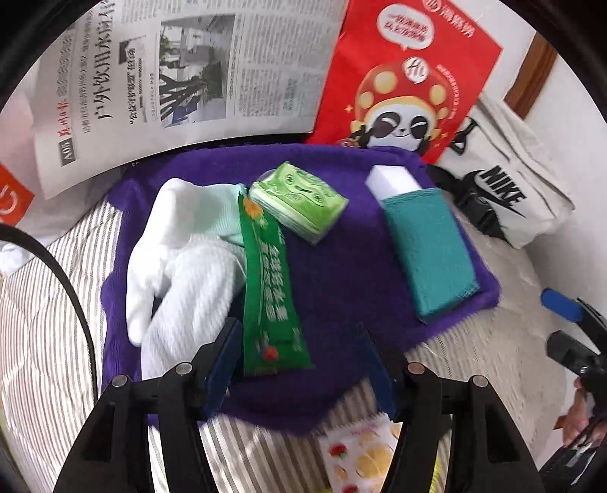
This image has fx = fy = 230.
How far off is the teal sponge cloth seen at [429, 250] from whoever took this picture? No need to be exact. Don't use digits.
Eighteen centimetres
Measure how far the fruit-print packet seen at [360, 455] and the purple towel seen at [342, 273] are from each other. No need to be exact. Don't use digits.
Fourteen centimetres
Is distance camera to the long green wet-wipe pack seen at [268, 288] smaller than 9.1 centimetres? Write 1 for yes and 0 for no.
0
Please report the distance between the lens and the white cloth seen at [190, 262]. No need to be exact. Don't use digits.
Thirteen centimetres
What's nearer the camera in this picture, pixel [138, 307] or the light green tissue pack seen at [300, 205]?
Pixel [138, 307]
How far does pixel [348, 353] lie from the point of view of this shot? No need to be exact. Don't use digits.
Sixteen centimetres
